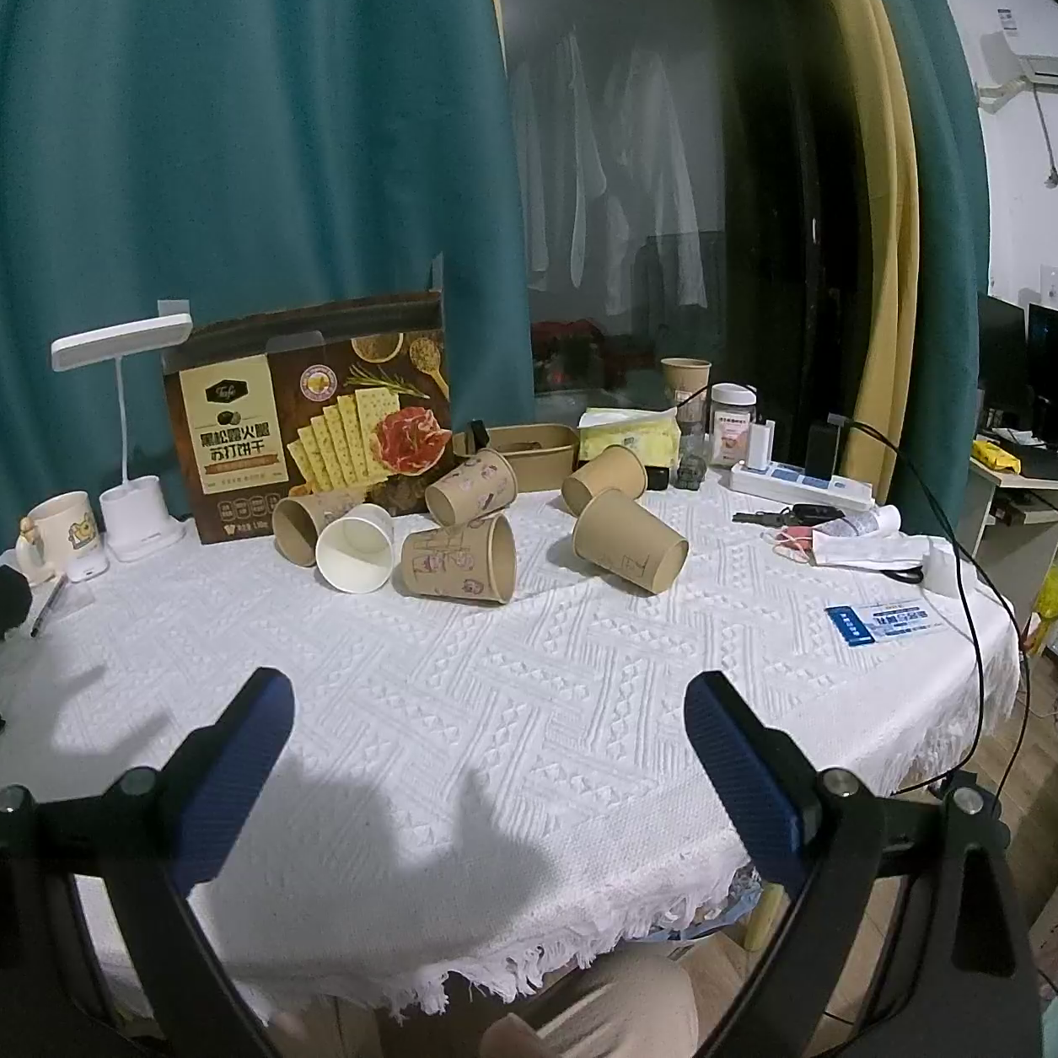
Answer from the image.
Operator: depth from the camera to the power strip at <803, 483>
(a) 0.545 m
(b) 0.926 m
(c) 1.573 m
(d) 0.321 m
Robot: (a)
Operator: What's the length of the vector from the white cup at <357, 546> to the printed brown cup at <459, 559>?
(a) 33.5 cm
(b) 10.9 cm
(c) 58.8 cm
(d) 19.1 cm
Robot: (b)
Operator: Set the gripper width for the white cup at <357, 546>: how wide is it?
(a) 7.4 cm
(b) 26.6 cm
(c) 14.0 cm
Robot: (a)
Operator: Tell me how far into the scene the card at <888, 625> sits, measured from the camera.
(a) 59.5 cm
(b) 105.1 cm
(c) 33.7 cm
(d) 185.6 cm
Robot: (c)
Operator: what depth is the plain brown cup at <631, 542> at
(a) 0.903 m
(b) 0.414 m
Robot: (b)
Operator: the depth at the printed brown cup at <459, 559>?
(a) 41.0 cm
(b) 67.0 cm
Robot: (a)
